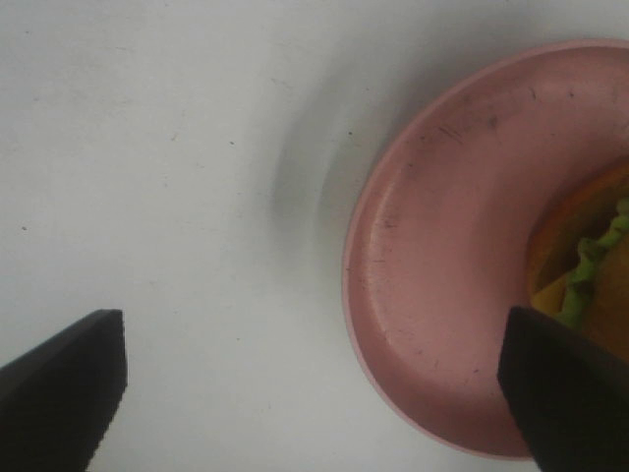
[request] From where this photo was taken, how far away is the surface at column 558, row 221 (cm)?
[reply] 23.4 cm.
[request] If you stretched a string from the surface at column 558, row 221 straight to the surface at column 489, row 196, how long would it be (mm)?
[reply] 33 mm.
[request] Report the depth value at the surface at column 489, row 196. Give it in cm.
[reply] 24.4 cm.
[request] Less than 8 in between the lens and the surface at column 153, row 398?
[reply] No.
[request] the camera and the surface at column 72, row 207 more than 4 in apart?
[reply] Yes.
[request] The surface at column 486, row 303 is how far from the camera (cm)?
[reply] 26.0 cm.
